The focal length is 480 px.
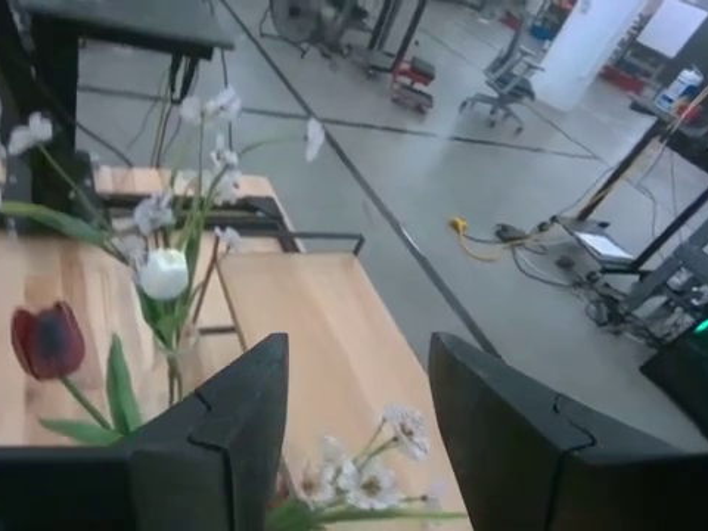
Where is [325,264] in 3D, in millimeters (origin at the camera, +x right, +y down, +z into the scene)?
(-39, -1, 626)

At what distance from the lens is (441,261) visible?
8.785 ft

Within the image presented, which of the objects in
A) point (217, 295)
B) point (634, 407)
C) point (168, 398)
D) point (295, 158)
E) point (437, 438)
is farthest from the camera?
point (295, 158)

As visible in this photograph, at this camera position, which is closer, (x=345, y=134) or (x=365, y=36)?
(x=345, y=134)

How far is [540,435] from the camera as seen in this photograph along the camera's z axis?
0.215ft

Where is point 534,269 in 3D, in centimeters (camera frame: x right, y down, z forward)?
(108.9, 2.3, 300.6)

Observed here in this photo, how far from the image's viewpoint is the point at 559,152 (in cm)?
492.2

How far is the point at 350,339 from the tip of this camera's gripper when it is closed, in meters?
0.43

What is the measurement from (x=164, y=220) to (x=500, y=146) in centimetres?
445.0

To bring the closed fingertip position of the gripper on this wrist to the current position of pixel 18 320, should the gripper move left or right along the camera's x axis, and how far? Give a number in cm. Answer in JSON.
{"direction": "left", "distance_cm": 19.5}

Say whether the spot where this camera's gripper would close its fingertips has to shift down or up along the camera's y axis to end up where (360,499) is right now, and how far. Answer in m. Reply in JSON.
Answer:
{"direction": "down", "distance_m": 0.122}

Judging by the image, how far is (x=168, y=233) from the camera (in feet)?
1.35

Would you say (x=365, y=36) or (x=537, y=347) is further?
(x=365, y=36)

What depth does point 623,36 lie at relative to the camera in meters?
5.22

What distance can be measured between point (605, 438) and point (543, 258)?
3.29m

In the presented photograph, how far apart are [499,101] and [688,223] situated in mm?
2338

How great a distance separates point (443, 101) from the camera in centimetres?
484.4

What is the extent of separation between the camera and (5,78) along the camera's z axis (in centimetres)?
49.9

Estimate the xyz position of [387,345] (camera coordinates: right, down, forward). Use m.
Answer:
(0.037, 0.093, 0.556)

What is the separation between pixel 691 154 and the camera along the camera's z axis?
281.3 centimetres

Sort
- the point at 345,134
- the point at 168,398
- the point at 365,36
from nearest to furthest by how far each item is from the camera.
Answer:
the point at 168,398, the point at 345,134, the point at 365,36

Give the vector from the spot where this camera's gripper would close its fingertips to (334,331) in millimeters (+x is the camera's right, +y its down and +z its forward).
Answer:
(-25, 55, 430)

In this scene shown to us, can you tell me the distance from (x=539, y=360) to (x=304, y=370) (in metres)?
2.12

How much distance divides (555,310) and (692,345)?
631 mm

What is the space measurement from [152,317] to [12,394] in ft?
0.76

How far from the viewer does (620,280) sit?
3.18 metres

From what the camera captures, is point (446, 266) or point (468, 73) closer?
point (446, 266)
